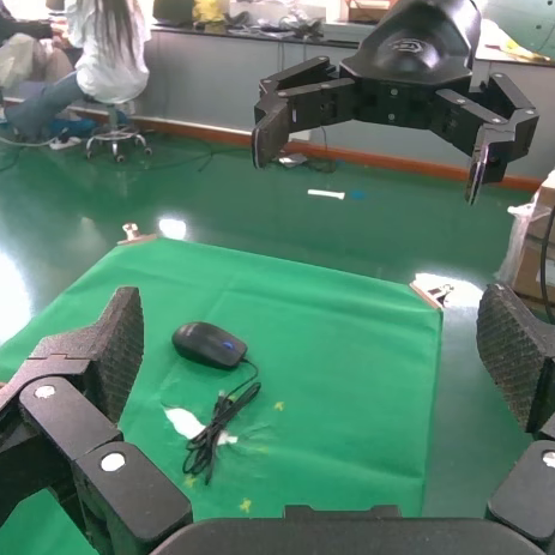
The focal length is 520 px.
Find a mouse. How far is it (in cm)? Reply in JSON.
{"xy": [205, 344], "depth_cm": 68.4}
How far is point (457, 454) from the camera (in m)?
1.294
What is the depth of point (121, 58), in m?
2.590
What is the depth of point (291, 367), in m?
0.696
